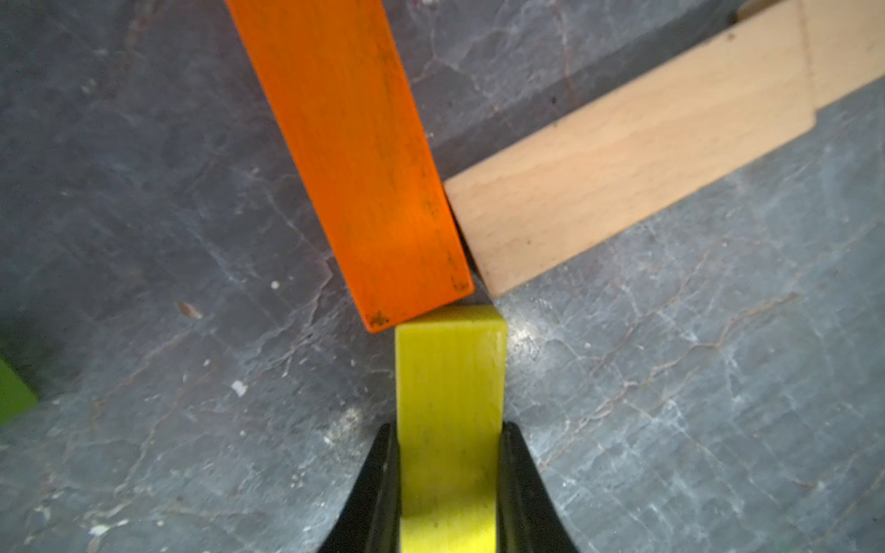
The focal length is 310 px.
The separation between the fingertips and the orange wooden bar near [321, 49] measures 10 cm.
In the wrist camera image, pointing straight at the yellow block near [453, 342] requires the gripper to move up.
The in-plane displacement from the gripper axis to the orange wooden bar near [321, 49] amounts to 3 cm left and 10 cm up.
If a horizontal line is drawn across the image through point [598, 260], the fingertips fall below it.
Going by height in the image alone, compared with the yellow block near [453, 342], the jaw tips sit lower.
